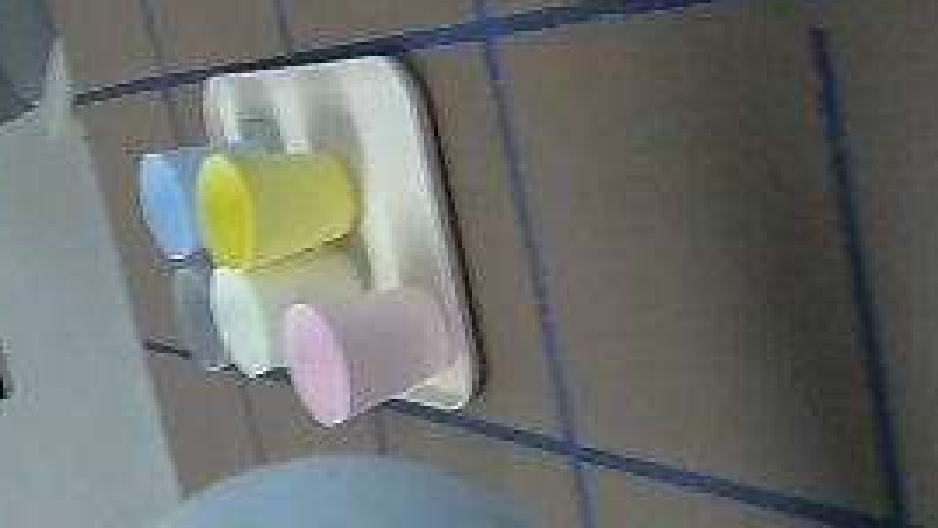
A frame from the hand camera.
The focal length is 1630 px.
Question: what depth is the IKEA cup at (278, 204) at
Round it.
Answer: about 41 inches

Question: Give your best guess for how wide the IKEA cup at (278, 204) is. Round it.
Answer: about 3 inches

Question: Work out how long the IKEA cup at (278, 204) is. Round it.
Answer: about 4 inches

